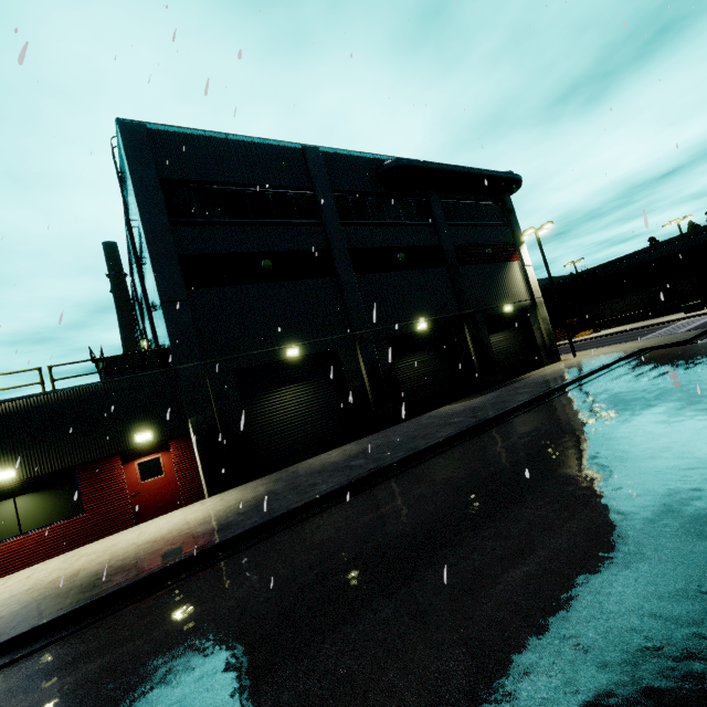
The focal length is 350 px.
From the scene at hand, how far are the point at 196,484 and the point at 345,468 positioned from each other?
5681 millimetres

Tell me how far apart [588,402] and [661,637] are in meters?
11.0

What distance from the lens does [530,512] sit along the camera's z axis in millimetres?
6211

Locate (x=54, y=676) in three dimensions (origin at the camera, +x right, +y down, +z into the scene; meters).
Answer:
(-4.41, 4.77, 5.21)

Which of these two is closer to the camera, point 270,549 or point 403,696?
point 403,696

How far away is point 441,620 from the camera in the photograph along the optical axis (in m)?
4.26

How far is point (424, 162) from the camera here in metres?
20.8

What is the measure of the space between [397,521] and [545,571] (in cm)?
316

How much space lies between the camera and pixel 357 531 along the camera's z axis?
7.30 meters

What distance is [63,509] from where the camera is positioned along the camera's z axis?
36.2ft

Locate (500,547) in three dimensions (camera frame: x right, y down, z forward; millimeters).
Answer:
(2255, 2965, 5406)

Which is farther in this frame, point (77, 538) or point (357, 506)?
point (77, 538)

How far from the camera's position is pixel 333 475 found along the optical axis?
11219 mm

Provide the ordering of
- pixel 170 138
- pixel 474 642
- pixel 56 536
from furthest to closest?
pixel 170 138, pixel 56 536, pixel 474 642

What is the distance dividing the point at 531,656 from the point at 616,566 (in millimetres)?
1783

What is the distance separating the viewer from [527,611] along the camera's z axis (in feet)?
13.2

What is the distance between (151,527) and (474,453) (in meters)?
10.1

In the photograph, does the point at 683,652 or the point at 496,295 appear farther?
the point at 496,295

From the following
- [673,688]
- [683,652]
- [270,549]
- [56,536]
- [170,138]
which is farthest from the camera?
[170,138]

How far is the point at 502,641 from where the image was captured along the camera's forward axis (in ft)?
12.2

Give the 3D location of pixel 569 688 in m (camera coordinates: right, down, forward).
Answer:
(1.87, 2.91, 3.07)

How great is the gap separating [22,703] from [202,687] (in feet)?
9.47

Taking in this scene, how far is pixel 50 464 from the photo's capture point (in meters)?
11.0
